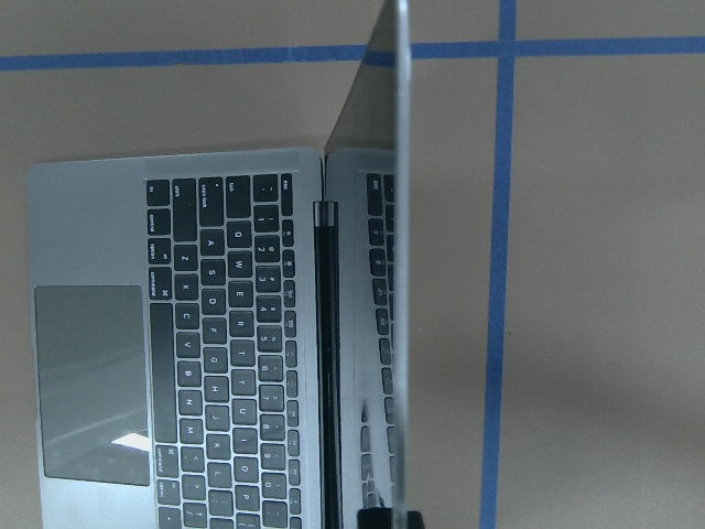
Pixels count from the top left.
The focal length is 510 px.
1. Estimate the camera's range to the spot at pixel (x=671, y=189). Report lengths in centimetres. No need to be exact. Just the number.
31
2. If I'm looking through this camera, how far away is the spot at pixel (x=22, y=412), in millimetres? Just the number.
371
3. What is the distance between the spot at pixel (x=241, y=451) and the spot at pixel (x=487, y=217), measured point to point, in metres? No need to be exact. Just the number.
0.22
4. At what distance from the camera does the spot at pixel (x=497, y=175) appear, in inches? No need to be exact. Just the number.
13
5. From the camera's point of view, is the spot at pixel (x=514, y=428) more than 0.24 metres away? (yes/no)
yes
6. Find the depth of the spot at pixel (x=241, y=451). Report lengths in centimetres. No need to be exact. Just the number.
34
